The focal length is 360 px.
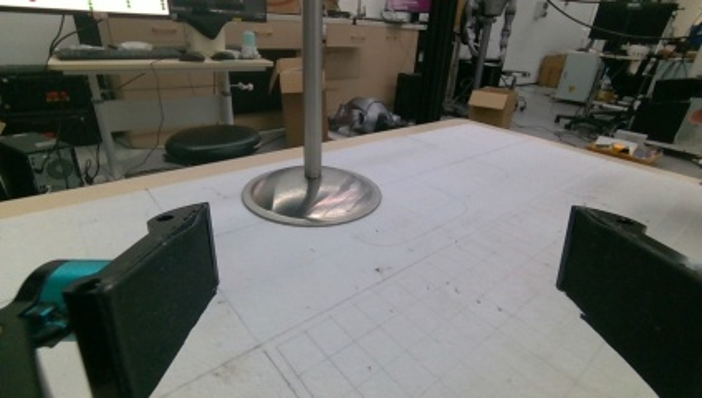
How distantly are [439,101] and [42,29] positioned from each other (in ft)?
8.519

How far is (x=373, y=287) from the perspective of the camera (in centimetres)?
25.8

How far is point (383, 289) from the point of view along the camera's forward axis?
0.258 m

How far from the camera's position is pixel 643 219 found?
379 millimetres

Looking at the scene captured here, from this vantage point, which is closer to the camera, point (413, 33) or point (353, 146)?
point (353, 146)

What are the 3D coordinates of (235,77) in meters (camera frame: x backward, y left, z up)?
(-2.227, 0.717, 0.757)

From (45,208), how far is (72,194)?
0.031 meters

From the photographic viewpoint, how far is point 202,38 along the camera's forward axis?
1.550 meters

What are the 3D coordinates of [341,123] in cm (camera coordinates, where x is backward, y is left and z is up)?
(-274.8, 7.3, 57.6)

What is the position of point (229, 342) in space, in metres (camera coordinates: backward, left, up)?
(-0.208, 0.071, -0.083)

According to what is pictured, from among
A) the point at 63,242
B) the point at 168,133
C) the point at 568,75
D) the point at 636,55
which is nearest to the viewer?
the point at 63,242

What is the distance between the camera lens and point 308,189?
37.7 centimetres

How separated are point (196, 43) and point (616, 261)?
179.4 centimetres

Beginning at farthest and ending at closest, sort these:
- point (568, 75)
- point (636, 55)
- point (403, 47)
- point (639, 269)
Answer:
point (568, 75) > point (636, 55) > point (403, 47) > point (639, 269)

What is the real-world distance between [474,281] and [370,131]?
250.8 cm

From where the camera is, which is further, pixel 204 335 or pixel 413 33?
pixel 413 33

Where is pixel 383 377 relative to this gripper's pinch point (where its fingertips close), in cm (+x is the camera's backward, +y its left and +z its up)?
(-8.0, -0.8, -8.9)

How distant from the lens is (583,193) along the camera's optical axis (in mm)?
435

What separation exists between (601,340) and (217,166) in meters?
0.418

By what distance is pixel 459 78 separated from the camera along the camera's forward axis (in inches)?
152.33

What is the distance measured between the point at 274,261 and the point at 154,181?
0.689 ft

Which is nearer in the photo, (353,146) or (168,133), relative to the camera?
(353,146)

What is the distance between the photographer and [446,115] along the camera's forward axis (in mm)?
3670

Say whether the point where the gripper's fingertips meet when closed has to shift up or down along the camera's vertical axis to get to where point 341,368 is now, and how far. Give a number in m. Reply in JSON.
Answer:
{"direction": "down", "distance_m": 0.085}

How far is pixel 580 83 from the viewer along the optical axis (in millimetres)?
4495

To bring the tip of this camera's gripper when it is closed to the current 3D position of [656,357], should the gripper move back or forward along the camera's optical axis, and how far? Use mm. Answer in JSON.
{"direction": "back", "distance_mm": 50}

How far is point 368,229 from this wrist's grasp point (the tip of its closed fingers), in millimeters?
218
